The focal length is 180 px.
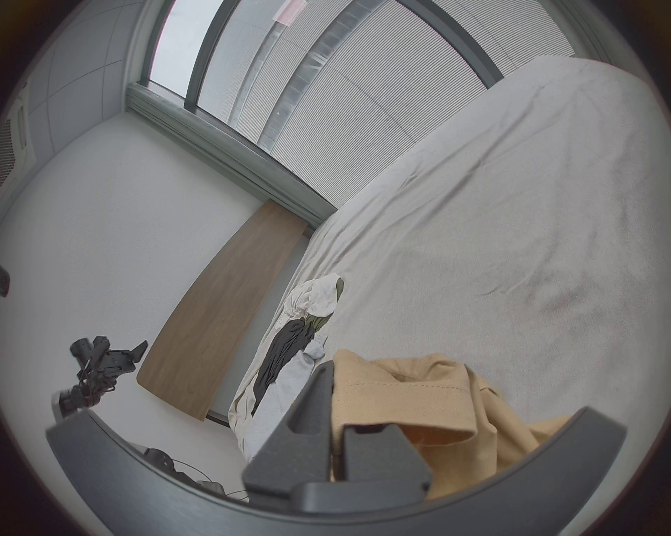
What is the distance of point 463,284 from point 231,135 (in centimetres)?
168.8

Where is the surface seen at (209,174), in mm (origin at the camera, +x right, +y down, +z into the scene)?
(-1031, -776, 1198)

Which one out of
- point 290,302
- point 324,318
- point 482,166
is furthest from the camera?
point 290,302

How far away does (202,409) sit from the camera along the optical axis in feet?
2.00

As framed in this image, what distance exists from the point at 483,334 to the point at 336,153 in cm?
128.9

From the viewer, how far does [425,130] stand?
2.730 ft

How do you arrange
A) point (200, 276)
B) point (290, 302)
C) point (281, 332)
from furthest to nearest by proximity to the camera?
point (200, 276)
point (290, 302)
point (281, 332)

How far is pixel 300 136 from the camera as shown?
42.59 inches

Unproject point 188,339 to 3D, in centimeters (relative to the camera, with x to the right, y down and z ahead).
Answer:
(-73.5, 35.7, 72.3)

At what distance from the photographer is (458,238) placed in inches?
11.14

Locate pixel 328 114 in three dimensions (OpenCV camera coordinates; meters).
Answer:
(-0.041, -0.972, 0.931)

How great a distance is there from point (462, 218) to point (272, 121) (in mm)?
1383

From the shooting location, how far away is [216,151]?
1075 millimetres

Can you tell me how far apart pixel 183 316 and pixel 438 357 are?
1.07 m

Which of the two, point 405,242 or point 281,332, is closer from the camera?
point 405,242

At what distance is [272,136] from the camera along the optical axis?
3.669 feet

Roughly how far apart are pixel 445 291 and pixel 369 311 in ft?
0.56

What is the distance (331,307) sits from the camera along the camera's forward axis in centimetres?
52.2

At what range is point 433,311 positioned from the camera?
253 mm

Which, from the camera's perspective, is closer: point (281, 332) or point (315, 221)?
point (281, 332)

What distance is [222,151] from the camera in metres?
1.07

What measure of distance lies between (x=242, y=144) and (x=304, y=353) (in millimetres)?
1421

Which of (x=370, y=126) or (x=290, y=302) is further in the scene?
(x=370, y=126)
